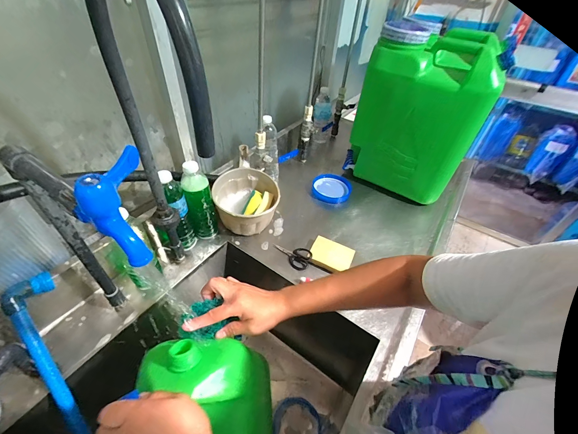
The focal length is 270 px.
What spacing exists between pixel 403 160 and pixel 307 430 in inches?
30.81

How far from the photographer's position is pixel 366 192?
2.833ft

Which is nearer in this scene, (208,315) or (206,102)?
(206,102)

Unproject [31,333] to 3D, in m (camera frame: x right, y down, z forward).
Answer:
(-0.416, 0.187, 0.430)

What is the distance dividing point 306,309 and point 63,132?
567mm

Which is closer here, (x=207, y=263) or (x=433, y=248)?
(x=207, y=263)

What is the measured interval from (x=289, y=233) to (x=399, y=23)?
0.571m

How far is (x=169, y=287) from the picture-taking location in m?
0.602

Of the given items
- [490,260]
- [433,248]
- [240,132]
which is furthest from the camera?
[240,132]

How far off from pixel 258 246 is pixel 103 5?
0.516m

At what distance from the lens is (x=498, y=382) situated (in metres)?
0.206

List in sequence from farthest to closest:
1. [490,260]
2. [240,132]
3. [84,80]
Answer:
1. [240,132]
2. [84,80]
3. [490,260]

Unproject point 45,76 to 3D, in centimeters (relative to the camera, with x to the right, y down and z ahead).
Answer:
(-42.5, -24.5, 46.5)

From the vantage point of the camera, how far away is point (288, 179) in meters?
0.888

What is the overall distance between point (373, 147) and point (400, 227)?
0.249 meters

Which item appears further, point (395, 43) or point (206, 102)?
point (395, 43)

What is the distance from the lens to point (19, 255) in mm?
437

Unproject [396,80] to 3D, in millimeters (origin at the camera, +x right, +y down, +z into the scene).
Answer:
(259, -330, 644)

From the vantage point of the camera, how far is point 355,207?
0.812 metres

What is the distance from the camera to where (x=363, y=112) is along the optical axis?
29.14 inches

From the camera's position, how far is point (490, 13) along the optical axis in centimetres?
133.5

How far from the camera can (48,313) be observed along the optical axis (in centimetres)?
51.5

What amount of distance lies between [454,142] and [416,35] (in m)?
0.287
